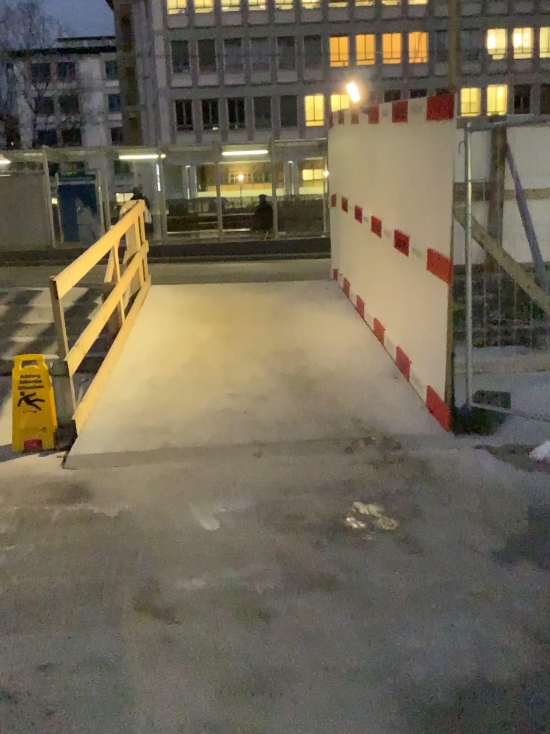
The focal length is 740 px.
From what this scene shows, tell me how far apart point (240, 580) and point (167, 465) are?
144cm

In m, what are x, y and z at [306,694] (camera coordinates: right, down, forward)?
(0.10, 1.02, 2.29)

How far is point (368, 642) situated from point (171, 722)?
28.8 inches

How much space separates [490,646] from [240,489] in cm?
174

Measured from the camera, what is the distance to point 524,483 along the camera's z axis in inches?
153

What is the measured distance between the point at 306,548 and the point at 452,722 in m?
1.21

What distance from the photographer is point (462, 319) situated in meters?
4.80

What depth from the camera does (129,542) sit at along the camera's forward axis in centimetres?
339

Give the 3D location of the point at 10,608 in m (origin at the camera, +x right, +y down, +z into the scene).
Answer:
(-1.02, 0.93, 2.86)

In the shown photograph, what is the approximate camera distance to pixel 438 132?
459 centimetres

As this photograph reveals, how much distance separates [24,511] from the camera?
3789mm

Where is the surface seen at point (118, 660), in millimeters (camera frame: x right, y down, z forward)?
(-529, 993, 2503)

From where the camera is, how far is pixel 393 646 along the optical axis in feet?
8.27

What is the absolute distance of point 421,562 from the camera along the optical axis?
10.2 ft

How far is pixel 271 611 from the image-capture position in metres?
2.77

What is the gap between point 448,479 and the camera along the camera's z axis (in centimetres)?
398

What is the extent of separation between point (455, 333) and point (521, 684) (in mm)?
2841

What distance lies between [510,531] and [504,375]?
1798 millimetres
